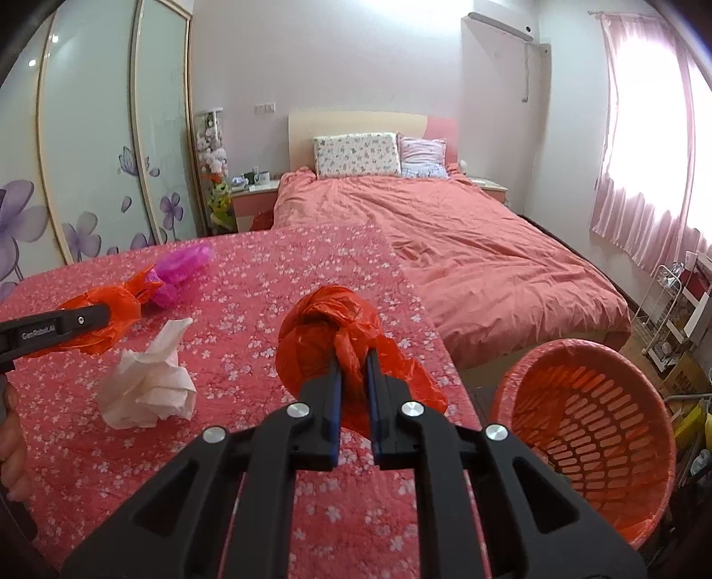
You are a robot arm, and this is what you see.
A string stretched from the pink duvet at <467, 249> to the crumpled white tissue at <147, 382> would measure 1075 millimeters.
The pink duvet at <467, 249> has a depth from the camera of 1010 millimeters.
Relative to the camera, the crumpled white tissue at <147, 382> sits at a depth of 148 millimeters.
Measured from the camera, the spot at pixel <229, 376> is 218 millimeters away.
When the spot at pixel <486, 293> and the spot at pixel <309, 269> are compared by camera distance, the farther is the spot at pixel <486, 293>.
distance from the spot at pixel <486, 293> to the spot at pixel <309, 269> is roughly 561 millimeters
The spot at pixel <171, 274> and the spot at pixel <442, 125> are 2521 millimeters apart.
